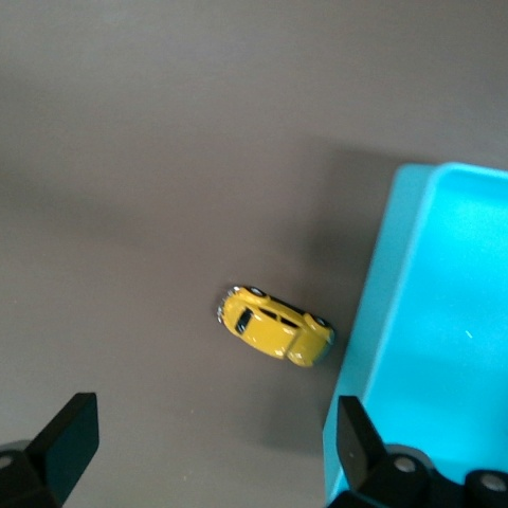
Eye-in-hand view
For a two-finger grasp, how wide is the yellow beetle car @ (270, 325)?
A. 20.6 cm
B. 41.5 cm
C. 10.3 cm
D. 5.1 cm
D

